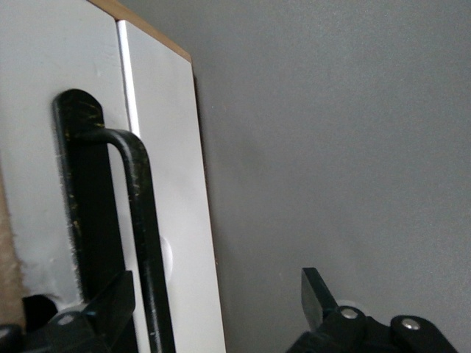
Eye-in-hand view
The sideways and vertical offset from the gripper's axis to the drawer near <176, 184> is 0.039 m left and 0.053 m up.
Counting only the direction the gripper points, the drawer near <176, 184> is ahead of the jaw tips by 0.069 m.
